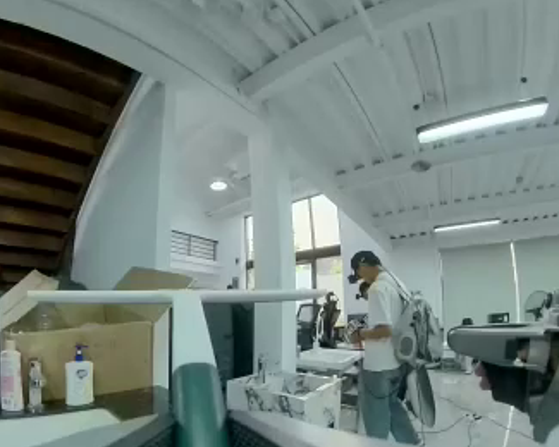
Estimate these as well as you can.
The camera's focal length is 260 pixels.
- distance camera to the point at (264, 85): 188 centimetres
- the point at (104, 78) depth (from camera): 143 centimetres
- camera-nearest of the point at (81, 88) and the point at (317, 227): the point at (81, 88)
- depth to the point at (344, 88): 217 centimetres
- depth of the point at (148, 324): 83 centimetres
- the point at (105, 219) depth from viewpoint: 174 centimetres
